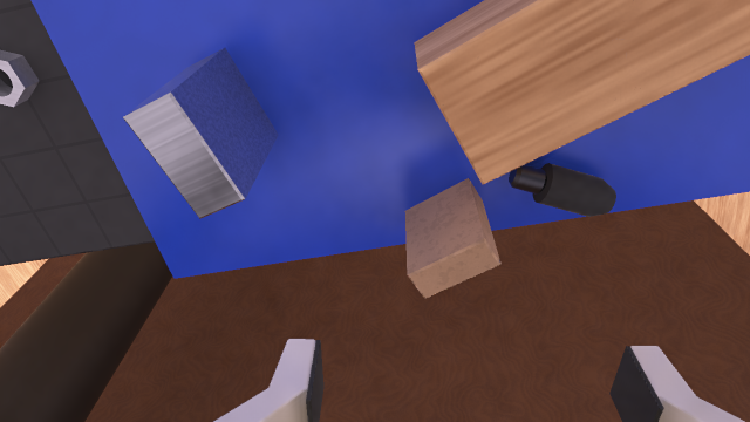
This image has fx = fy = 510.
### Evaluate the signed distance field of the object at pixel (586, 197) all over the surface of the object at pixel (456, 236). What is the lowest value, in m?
0.015

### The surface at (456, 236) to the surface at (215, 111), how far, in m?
0.100

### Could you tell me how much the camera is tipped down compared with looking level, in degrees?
59

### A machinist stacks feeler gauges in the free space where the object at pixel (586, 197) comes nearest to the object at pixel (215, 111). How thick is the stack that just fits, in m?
0.102

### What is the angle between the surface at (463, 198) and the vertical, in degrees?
0

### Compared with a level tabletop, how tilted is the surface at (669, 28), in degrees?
0

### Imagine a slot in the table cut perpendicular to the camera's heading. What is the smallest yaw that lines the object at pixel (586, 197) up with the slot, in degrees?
16

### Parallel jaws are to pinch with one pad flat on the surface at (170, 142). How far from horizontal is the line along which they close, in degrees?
90

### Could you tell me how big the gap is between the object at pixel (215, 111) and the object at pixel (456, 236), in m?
0.068

